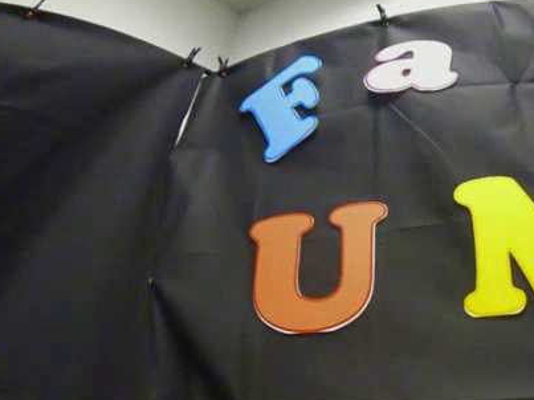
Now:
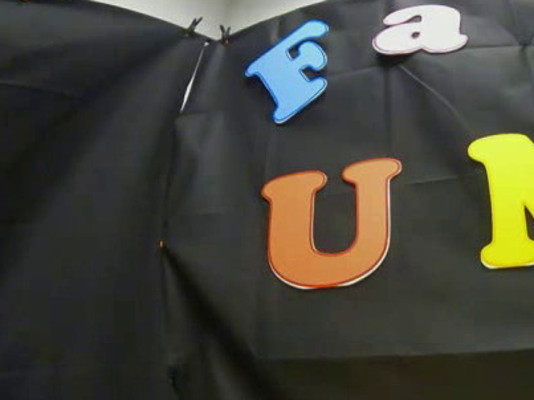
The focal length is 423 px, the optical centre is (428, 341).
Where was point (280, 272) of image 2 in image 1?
[264, 315]
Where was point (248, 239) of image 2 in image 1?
[235, 280]
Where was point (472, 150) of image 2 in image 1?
[458, 194]
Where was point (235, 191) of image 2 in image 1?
[224, 230]
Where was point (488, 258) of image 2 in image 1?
[471, 307]
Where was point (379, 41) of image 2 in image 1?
[370, 79]
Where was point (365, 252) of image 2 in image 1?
[348, 298]
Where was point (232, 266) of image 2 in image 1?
[219, 307]
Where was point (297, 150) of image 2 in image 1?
[286, 190]
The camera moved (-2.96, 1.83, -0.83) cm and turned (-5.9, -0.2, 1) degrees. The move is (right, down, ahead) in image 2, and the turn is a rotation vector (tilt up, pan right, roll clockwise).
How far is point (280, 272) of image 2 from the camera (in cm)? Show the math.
In image 1: (264, 315)
Lens distortion: too large to triangulate
Estimated depth ≈ 78.8 cm
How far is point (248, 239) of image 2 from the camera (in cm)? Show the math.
In image 1: (235, 280)
Lens distortion: too large to triangulate
Estimated depth ≈ 78.8 cm
